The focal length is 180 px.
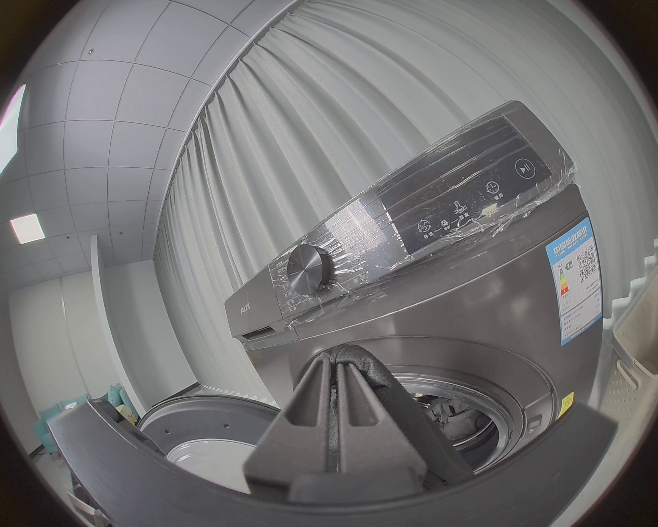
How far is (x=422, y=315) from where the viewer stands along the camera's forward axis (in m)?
0.16

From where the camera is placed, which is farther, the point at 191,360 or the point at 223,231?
the point at 191,360

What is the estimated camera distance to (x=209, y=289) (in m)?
1.46

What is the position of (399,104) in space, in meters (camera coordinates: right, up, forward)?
(0.308, 0.704, 0.597)

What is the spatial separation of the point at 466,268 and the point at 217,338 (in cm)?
206.6

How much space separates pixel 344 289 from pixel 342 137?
2.476 feet

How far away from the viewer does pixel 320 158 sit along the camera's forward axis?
80.6cm

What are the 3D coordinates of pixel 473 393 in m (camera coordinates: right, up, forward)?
(0.171, -0.157, 0.145)

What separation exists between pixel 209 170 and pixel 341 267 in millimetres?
1686

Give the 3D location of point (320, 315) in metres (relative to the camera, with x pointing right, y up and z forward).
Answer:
(-0.013, -0.068, 0.223)

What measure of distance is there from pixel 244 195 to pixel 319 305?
1.10 meters

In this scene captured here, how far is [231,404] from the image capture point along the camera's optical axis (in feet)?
0.82

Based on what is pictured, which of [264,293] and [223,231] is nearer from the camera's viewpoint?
[264,293]

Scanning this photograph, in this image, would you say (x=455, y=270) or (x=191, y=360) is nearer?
(x=455, y=270)

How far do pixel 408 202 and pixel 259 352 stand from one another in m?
0.38

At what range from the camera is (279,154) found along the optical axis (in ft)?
3.03

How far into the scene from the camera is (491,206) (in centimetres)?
11.0

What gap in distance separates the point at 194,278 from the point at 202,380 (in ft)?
7.81

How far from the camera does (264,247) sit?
99.9cm

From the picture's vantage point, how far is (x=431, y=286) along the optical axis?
0.15m

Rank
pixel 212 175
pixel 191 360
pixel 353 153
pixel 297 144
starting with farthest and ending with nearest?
pixel 191 360 → pixel 212 175 → pixel 297 144 → pixel 353 153

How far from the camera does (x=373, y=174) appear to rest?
66.3 centimetres

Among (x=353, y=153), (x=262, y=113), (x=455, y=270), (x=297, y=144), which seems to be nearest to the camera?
(x=455, y=270)
